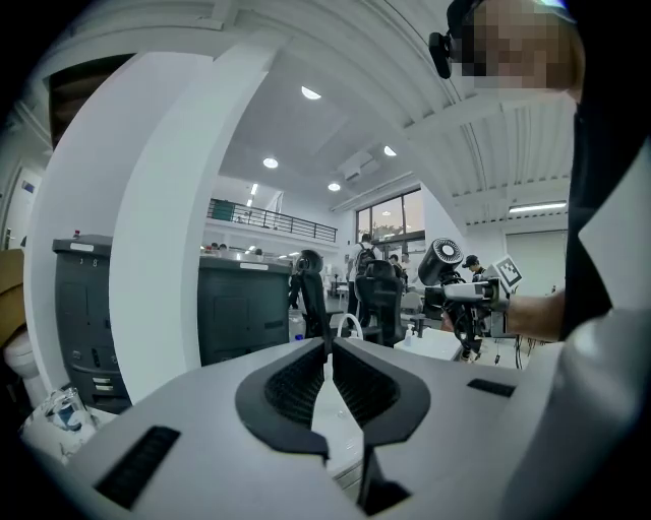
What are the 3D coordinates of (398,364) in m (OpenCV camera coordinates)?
(0.037, 0.054, 0.065)

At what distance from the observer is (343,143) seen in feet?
14.085

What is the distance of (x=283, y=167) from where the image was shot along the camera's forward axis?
17.794ft

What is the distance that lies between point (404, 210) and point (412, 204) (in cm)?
40.1

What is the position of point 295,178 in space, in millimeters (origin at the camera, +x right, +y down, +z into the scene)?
(-1259, -3391, 5957)

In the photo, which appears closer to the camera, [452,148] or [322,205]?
[452,148]

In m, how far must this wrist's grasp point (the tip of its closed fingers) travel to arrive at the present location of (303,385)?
0.046

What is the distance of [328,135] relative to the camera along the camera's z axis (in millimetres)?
3956

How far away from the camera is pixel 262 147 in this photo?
14.515ft

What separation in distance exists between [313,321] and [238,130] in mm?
5718

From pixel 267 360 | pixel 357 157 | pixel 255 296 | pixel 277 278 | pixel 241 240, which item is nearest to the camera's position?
pixel 267 360

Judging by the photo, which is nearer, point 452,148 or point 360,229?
point 452,148

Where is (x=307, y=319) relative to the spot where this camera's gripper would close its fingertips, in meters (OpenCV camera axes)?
(-0.140, 0.399, 0.979)

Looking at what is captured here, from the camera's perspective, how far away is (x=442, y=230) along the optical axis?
13.131 ft

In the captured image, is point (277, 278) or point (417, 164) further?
point (417, 164)

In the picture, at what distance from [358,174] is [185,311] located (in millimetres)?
6236

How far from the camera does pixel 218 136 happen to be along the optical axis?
350mm

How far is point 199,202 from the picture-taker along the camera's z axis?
0.387 metres

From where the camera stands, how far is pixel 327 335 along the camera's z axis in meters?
0.952

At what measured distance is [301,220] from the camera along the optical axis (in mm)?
7011

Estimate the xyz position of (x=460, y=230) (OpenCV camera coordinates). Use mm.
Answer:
(3731, -796, 3417)

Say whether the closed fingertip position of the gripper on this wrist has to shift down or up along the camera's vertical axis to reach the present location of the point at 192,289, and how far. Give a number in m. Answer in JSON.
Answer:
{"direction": "down", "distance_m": 0.055}

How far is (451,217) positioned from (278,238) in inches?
241.85

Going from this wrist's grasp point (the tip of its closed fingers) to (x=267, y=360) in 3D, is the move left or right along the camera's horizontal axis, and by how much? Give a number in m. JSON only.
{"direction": "left", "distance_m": 0.040}

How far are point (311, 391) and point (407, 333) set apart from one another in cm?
125.6

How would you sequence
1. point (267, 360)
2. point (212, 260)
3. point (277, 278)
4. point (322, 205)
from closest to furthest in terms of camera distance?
1. point (267, 360)
2. point (212, 260)
3. point (277, 278)
4. point (322, 205)

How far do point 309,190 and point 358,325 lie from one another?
6.958m
